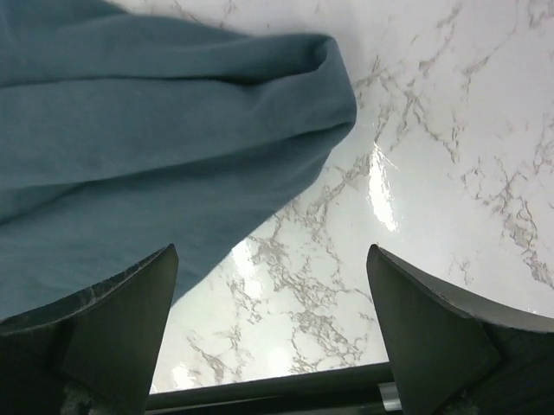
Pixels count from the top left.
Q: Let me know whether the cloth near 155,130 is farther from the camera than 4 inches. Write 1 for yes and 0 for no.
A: 1
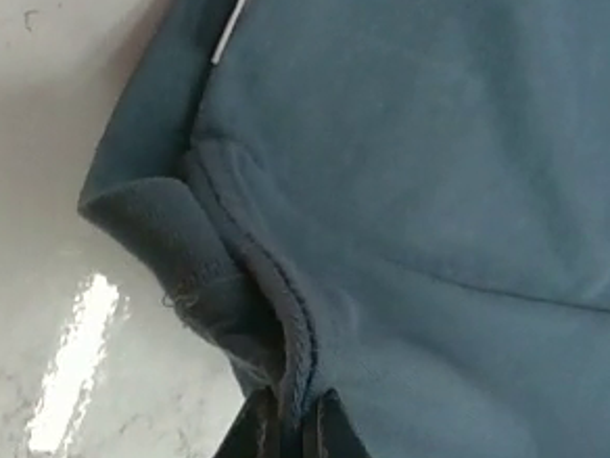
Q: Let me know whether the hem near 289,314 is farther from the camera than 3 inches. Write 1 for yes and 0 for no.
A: 1
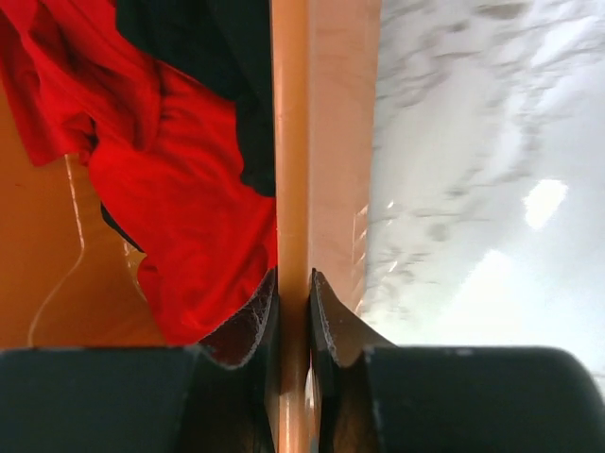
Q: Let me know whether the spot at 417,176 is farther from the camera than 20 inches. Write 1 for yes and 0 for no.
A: 0
